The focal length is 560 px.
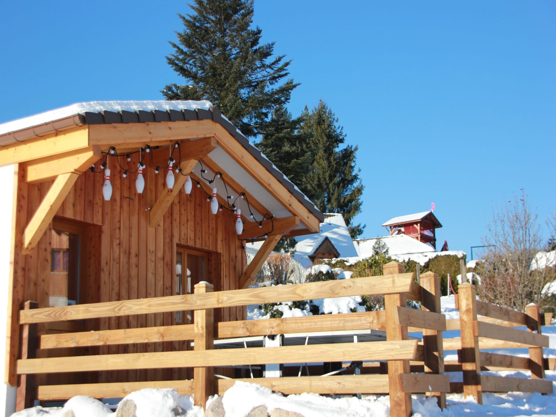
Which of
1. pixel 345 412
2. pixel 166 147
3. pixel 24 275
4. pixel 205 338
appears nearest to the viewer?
pixel 345 412

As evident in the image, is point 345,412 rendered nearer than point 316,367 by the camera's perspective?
Yes

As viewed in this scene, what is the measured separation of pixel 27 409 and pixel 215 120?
3.76 meters

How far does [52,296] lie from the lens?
20.7 ft

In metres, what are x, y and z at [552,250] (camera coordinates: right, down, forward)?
(8.45, 1.28, 17.23)

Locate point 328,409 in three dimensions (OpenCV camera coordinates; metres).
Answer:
(0.37, 1.44, 4.02)

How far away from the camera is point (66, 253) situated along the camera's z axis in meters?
6.69

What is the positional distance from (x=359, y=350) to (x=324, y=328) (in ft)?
1.58

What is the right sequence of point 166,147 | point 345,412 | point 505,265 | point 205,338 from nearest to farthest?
point 345,412 < point 205,338 < point 166,147 < point 505,265

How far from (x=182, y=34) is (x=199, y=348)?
21.9 meters

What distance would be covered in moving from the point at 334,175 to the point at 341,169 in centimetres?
74

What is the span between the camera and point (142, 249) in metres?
7.60

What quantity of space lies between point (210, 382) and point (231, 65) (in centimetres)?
2046

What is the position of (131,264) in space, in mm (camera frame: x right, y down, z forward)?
(-1927, 739, 7371)

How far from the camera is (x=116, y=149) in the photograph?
6.74 m

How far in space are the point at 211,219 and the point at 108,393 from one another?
434 centimetres

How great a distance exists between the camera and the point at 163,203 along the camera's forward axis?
7.67 m

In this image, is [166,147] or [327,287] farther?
[166,147]

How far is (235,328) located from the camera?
496 cm

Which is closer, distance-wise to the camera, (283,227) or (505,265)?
(283,227)

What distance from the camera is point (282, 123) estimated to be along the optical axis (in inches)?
883

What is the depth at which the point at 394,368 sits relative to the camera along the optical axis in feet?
13.5

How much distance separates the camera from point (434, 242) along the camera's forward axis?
46.4m
